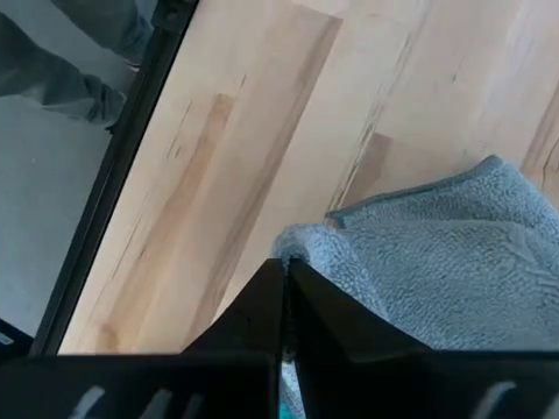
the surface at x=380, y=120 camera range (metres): 0.229
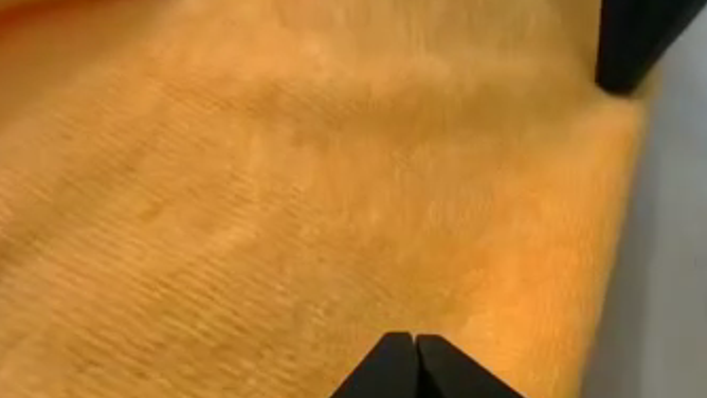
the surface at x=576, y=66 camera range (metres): 0.204
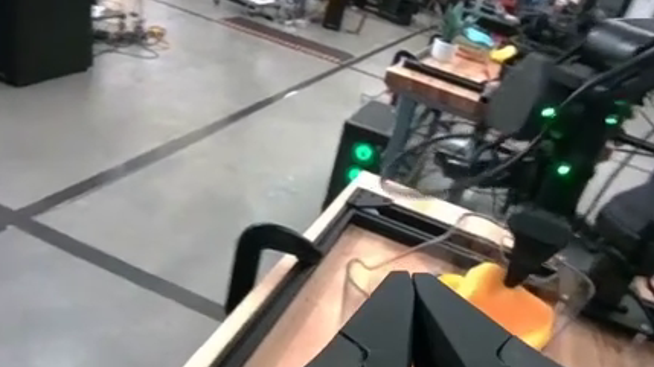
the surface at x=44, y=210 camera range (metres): 2.006
